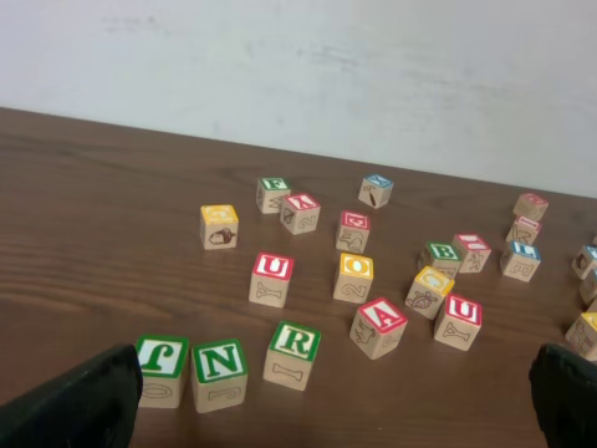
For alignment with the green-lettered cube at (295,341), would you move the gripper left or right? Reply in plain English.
In this image, the green-lettered cube at (295,341) sits on the gripper's left.
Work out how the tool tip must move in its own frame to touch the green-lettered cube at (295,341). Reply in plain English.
The hand-frame displacement from the fingertips to the green-lettered cube at (295,341) is 2.4 cm to the left, 11.7 cm down and 13.8 cm forward.
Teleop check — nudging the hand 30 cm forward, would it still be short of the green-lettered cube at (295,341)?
No
